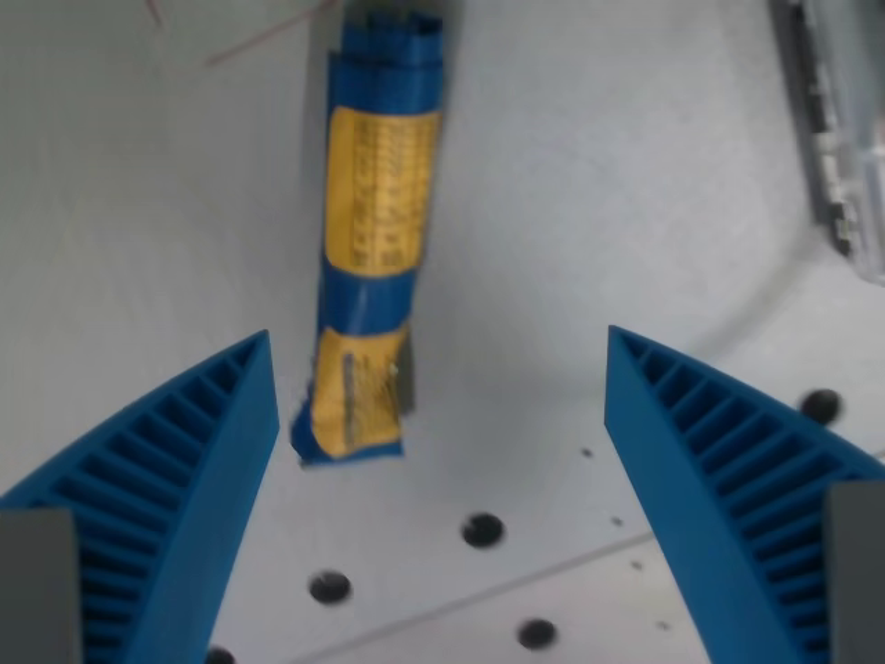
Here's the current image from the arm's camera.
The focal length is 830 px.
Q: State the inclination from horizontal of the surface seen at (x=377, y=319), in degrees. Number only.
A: 16
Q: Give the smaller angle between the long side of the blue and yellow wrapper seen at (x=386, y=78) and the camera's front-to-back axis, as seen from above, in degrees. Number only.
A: 10
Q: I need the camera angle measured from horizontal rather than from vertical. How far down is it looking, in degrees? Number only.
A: 65
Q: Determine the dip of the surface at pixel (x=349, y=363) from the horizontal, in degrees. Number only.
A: 8
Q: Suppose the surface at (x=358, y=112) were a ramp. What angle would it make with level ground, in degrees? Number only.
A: 34
